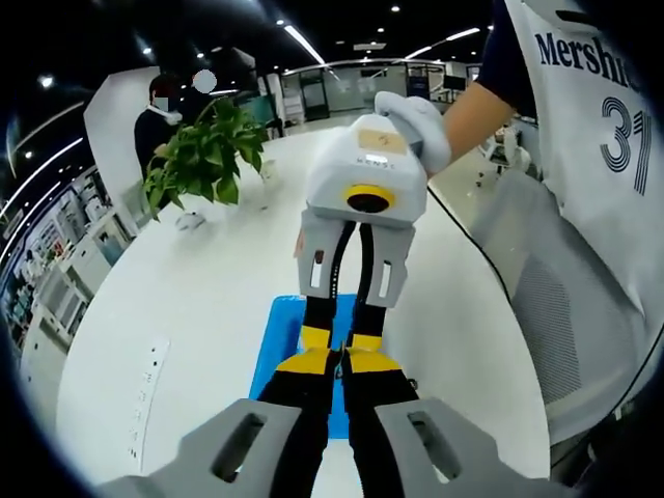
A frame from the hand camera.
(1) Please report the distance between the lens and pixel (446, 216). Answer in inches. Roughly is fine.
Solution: about 18 in
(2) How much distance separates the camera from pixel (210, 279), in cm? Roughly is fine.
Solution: about 40 cm
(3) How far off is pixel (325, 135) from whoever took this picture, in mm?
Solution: about 1283 mm
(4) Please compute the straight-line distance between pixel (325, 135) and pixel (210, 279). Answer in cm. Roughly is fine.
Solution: about 121 cm
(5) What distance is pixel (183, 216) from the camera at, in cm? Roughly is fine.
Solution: about 59 cm
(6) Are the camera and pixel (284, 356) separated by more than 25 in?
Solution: no
